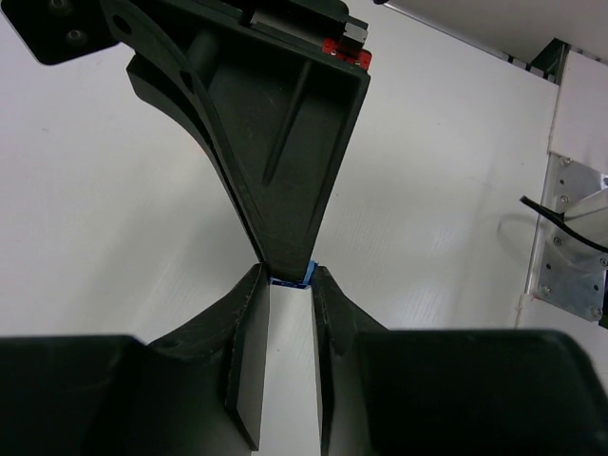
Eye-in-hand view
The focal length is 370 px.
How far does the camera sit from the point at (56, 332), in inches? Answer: ~13.1 inches.
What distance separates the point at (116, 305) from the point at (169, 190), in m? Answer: ~0.126 meters.
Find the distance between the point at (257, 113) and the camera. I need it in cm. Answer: ~14.2 centimeters.
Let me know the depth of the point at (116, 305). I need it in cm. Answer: ~34.7 centimeters.
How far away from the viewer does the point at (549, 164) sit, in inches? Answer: ~19.0 inches.
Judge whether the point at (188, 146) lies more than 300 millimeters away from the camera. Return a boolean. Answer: True
